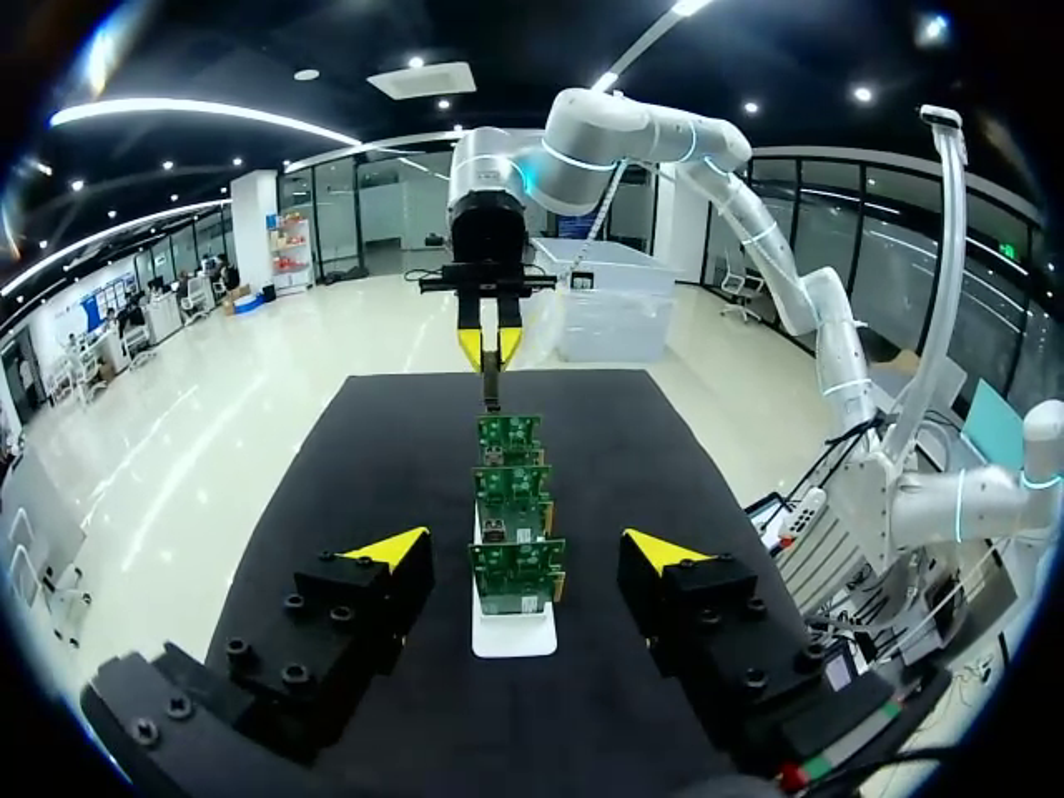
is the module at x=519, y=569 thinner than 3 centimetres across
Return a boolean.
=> False
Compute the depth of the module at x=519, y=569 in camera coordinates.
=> 9.3 inches.
